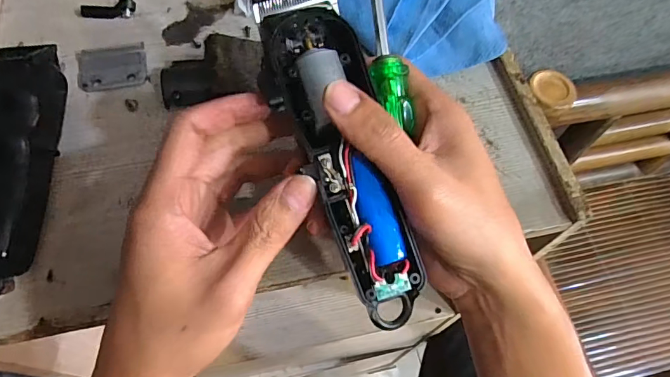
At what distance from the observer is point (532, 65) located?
26.94 inches

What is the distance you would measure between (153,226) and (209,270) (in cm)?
3.2

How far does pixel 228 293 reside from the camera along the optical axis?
0.21 meters

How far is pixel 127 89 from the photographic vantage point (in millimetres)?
331

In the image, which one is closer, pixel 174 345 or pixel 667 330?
pixel 174 345

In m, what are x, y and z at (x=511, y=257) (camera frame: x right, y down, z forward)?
(0.088, 0.035, 0.225)

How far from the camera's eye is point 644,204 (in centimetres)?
95.1

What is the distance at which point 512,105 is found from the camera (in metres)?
0.33

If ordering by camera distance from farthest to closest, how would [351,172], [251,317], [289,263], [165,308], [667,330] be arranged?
[667,330] → [251,317] → [289,263] → [351,172] → [165,308]

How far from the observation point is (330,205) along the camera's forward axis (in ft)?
0.74

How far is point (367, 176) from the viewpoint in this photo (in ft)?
0.75

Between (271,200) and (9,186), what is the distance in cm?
16.5

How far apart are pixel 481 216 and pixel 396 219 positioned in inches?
1.61

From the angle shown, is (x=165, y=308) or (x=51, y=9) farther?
(x=51, y=9)

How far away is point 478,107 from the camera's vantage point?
1.097 feet

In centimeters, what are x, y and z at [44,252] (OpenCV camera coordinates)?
(-17.9, 3.9, 27.8)

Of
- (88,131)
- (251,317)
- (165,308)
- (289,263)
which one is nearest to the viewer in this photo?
(165,308)

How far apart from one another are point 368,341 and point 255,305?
0.28 metres

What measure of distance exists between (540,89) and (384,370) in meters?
0.75

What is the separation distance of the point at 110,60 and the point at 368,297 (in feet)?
0.88

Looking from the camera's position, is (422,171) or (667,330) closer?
(422,171)

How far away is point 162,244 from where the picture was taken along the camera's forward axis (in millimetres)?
207

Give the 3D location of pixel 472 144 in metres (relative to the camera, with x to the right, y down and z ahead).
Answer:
(0.071, -0.023, 0.232)
